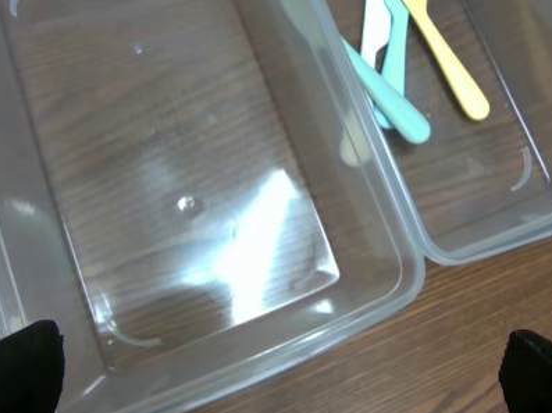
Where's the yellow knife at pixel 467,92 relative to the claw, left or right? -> To reach the yellow knife at pixel 467,92, the hand has to go right.
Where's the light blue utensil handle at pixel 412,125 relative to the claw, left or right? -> To reach the light blue utensil handle at pixel 412,125, the hand has to go right.
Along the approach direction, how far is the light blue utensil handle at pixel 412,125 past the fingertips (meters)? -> The approach depth from the fingertips to the light blue utensil handle at pixel 412,125 is about 0.243 m.
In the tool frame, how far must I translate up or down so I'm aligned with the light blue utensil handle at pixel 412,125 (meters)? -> The up/down offset of the light blue utensil handle at pixel 412,125 from the tool axis, in the gripper's own frame, is 0.033 m down.
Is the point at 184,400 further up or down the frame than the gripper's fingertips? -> In the frame, the point at 184,400 appears further down.
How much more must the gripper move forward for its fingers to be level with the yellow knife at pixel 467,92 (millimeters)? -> The axial distance from the jaws to the yellow knife at pixel 467,92 is 270 mm.
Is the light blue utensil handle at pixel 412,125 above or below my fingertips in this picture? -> In the picture, the light blue utensil handle at pixel 412,125 is above the fingertips.
